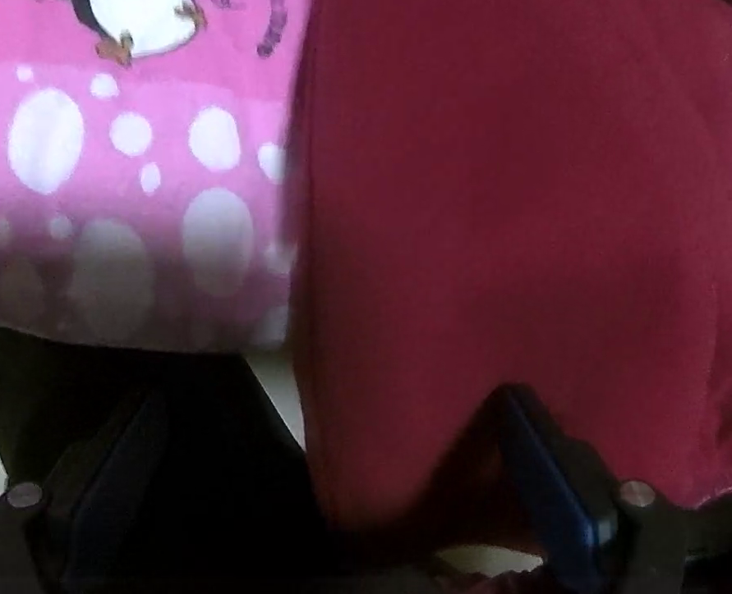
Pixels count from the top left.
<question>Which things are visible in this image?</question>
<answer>A pink printed fabric, a dark red cloth and two dark gripper fingers are visible.</answer>
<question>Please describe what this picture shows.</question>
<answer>The picture shows a close view of a dark red cloth hanging beside a pink fabric with white spots and part of a penguin print, with dark gripper fingers at the lower edge.</answer>
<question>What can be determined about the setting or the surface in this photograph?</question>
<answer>The view is filled mostly by hanging fabric, with a dark, shadowed area below, so the wider setting cannot be determined.</answer>
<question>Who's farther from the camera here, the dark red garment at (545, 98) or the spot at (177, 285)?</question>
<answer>I'd go with the dark red garment at (545, 98).</answer>
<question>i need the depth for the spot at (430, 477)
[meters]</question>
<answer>The depth is 0.110 m.</answer>
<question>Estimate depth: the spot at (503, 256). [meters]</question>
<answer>I'd estimate 0.113 m.</answer>
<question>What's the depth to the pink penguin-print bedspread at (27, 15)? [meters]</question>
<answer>Looks like 0.091 m.</answer>
